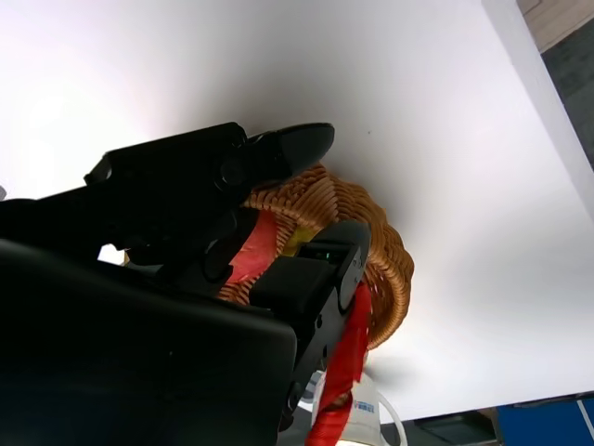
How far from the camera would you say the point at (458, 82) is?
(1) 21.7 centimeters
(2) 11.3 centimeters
(1)
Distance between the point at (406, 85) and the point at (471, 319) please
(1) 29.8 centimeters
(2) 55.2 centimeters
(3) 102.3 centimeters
(1)
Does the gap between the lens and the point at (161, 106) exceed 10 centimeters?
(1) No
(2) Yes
(2)
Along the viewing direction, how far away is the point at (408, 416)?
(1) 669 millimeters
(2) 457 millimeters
(1)
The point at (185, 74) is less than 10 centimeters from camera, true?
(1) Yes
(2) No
(2)
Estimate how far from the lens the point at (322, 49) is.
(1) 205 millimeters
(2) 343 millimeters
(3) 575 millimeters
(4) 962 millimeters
(1)
